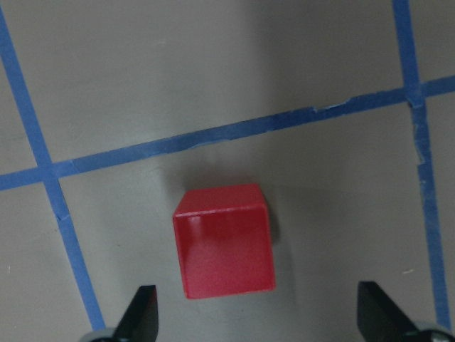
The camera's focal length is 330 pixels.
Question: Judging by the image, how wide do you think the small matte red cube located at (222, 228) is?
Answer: The small matte red cube located at (222, 228): about 4.8 centimeters.

